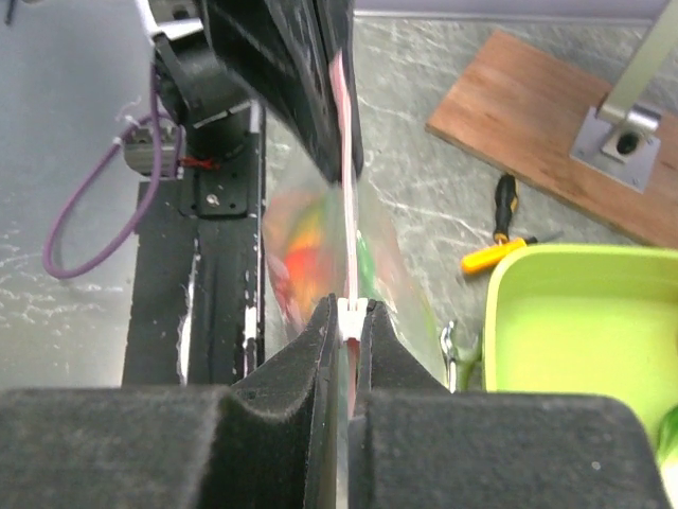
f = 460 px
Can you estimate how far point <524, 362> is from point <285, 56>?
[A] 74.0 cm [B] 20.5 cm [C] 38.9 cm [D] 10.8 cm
C
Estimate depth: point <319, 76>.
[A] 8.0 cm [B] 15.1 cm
B
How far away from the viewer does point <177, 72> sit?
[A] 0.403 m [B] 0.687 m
A
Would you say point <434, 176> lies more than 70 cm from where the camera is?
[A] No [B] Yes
A
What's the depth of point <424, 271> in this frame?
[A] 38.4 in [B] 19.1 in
B
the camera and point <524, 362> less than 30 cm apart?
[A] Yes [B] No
B
